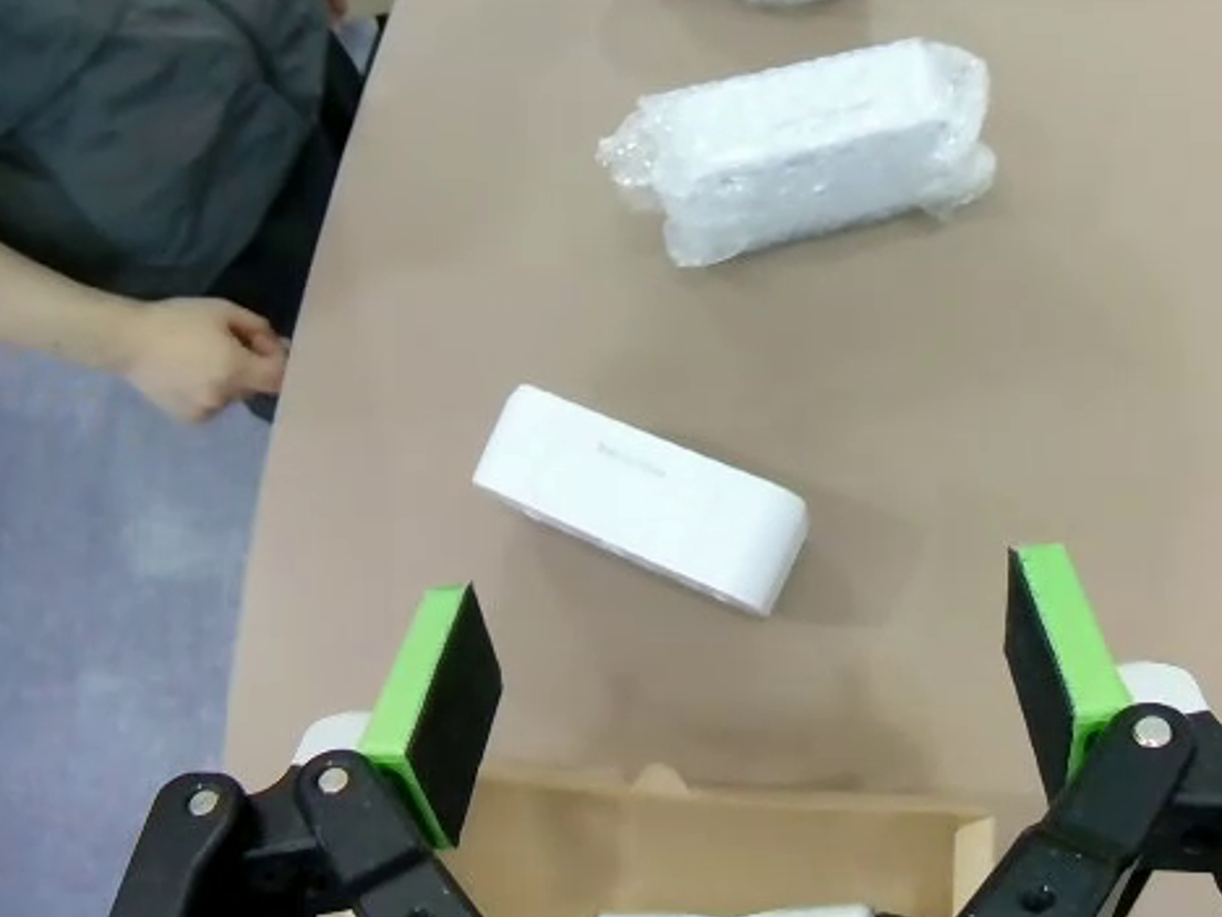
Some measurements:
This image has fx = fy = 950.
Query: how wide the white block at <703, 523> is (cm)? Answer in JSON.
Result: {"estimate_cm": 4.9}
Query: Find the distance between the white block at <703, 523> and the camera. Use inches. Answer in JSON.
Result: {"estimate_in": 14.3}
